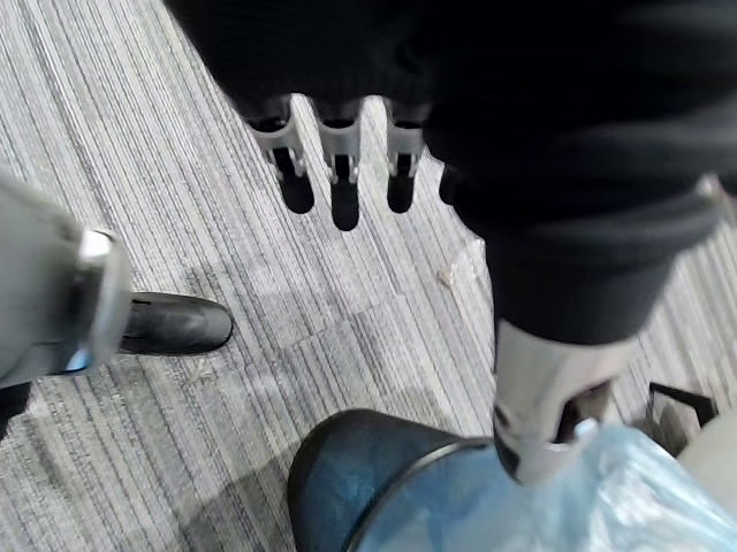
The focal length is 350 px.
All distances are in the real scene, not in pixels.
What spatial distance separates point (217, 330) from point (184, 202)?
161 mm

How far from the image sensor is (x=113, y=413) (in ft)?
1.174

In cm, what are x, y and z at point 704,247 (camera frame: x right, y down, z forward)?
(79.9, -9.3, 85.6)

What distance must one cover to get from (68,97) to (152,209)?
0.155 meters

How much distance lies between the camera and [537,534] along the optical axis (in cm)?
15.3

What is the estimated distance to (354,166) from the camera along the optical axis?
0.159m

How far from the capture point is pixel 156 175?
1.336ft

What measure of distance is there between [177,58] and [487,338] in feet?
1.900

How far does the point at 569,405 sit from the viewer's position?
65 mm

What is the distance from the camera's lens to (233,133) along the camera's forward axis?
1.470ft

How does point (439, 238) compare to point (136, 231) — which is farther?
point (439, 238)

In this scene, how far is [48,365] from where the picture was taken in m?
0.129

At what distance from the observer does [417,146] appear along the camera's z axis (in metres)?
0.146

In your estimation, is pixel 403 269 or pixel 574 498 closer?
pixel 574 498

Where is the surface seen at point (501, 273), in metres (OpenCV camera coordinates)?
(0.021, -0.002, 0.061)

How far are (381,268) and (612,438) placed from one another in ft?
1.179

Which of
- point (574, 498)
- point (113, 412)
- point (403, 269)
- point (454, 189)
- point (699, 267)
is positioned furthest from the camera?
point (699, 267)

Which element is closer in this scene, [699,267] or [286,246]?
[286,246]

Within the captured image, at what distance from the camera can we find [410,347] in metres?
0.498

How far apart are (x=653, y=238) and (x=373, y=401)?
1.481 feet

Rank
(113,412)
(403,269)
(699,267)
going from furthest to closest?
(699,267) → (403,269) → (113,412)

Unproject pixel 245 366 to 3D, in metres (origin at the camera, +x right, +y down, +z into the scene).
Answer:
(-0.161, 0.097, 0.415)

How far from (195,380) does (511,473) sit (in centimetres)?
39.4
